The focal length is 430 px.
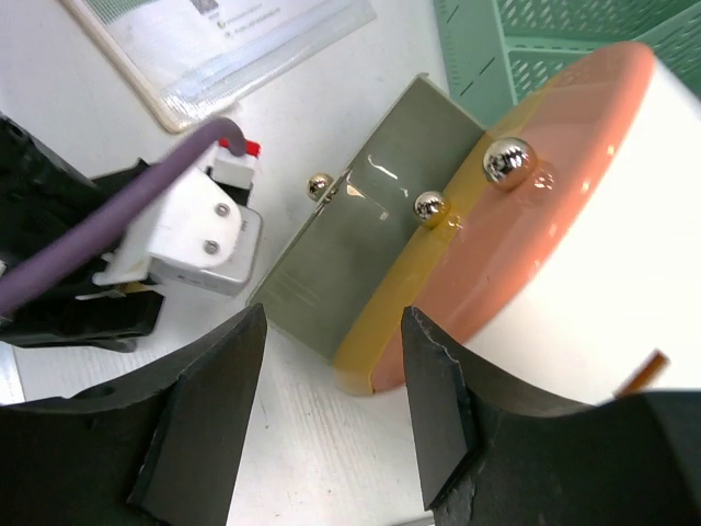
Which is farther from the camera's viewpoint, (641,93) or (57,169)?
(57,169)

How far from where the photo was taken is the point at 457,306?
163 mm

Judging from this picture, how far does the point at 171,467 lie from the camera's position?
2.87 inches

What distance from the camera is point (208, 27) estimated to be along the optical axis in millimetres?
384

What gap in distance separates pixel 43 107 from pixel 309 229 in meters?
0.247

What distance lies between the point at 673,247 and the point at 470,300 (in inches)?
2.74

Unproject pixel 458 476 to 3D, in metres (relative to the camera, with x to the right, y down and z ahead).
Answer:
(0.019, 0.037, 0.077)

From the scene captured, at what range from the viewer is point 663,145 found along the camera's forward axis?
0.490 ft

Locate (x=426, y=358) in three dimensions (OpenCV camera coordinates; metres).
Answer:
(0.019, 0.022, 0.108)

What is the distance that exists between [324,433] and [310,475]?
0.033 m

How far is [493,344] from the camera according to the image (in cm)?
15.1

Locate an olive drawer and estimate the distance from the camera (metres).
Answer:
(362, 241), 0.294 metres

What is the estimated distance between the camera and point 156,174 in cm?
14.3

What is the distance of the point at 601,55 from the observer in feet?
0.636

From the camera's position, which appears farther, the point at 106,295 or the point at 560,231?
the point at 106,295

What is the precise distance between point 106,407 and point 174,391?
15 millimetres

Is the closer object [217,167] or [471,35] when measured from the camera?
[217,167]

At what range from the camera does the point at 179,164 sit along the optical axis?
0.149m
